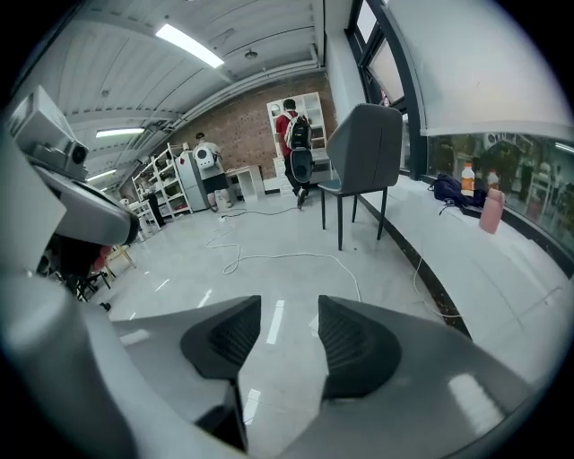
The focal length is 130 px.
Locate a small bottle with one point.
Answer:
(467,175)

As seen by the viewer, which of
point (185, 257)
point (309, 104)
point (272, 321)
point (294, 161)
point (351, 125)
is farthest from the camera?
point (309, 104)

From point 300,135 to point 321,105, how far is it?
139.6 cm

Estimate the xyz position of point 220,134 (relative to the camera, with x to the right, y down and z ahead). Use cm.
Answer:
(-162.1, -235.5, 272.8)

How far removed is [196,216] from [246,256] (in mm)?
2518

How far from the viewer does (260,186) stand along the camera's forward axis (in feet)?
9.974

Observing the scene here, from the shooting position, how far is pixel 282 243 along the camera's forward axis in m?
1.133

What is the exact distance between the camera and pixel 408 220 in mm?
654

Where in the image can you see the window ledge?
[503,269]

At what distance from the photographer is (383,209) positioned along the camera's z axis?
78.8 cm

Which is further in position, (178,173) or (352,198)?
(178,173)

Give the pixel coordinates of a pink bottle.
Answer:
[491, 211]

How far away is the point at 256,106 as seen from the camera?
7.577ft

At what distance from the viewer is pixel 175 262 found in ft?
3.751

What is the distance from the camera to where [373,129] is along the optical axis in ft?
1.467

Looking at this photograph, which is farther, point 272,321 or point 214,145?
point 214,145

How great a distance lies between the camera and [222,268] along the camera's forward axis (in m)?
0.952

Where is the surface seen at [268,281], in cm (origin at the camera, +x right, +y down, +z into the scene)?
(-10.4, 30.9, 76.7)

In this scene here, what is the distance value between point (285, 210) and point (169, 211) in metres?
4.009

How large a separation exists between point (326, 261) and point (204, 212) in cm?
314.7
